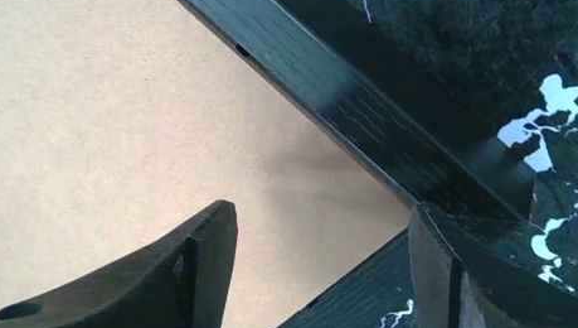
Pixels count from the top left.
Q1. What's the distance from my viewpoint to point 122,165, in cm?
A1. 20.6

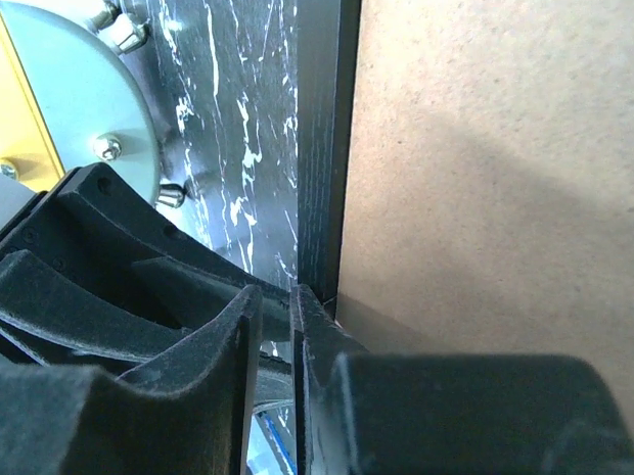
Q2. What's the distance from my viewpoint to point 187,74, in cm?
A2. 28.8

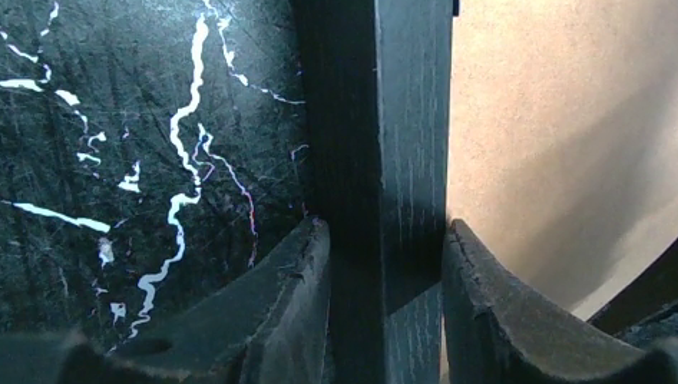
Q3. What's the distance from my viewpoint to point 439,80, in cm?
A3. 12.1

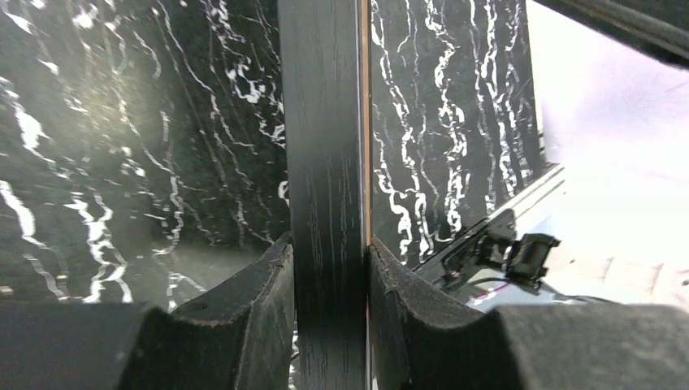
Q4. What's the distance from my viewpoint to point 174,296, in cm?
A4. 36.0

